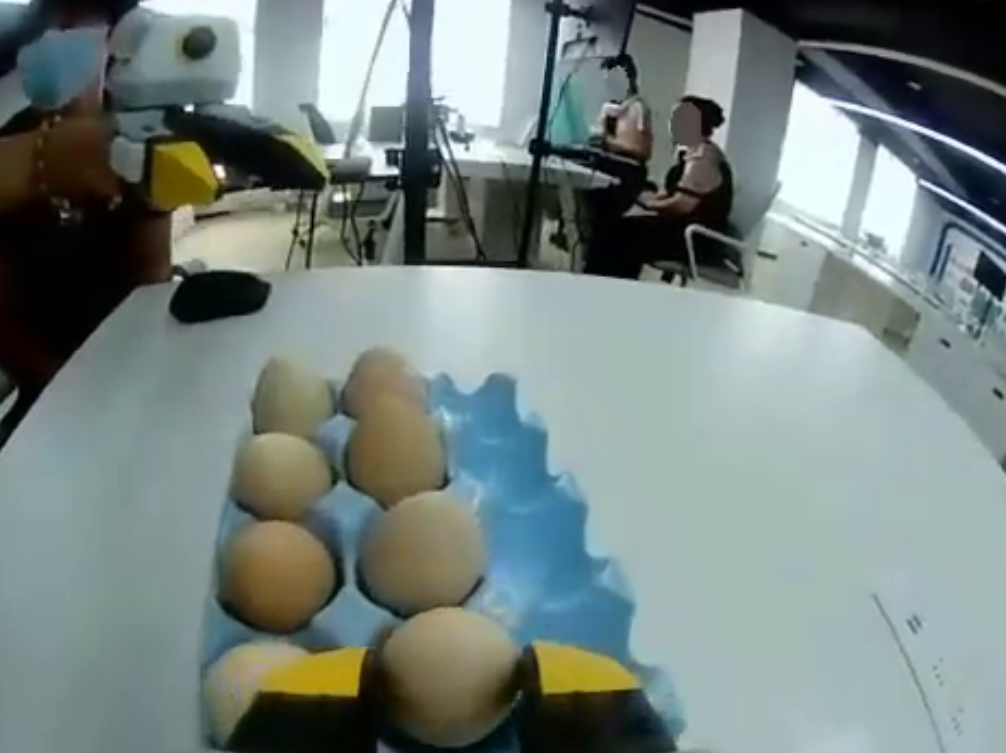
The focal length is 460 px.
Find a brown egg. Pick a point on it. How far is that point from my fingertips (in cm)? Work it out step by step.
Where the fingertips would meet: pixel (489, 619), depth ≈ 12.8 cm
Brown egg: pixel (423, 556), depth ≈ 13.8 cm
Ahead = object depth − fingertip depth = 13.8 − 12.8 = 1.0 cm
Right of the fingertips ≈ -2.0 cm
Down from the fingertips ≈ -1.7 cm
Distance = √(ahead² + right² + down²) = √(1.0² + (-2.0)² + (-1.7)²) = 2.8 cm
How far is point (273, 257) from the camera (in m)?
2.555
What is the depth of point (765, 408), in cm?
32.1
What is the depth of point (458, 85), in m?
3.125
